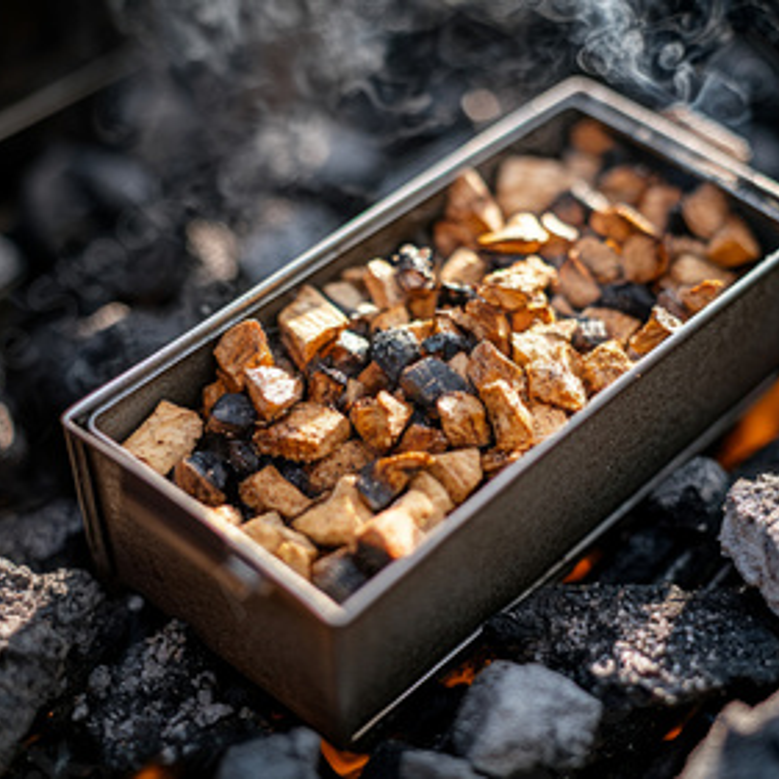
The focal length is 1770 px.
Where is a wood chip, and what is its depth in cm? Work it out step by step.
Pixel: (303, 433)
Endpoints: (256, 444), (347, 422)
Size in pixels = √((347 − 256)² + (444 − 422)²) = 94 px
Actual size ≈ 2.2 cm
Depth = focal length × actual size ÷ size in pixels = 1770 × 2.2 ÷ 94 = 41.4 cm
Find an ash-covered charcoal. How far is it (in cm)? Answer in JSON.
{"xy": [644, 641], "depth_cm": 42.0}
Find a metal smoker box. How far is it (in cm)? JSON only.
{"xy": [503, 511], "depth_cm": 40.7}
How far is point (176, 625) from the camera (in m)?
0.433
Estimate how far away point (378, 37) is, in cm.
60.1
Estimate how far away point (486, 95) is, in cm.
59.5
